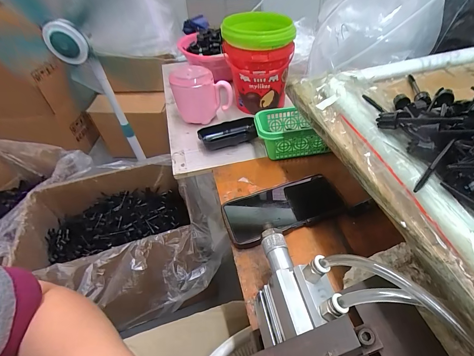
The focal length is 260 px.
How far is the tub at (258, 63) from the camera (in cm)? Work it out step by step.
Edges: (253, 11), (253, 115)
Physical span: about 20.8 cm
Span in pixels = 115 - 11 = 104 px
Distance = focal length * physical span / span in pixels = 260 * 20.8 / 104 = 52.0 cm
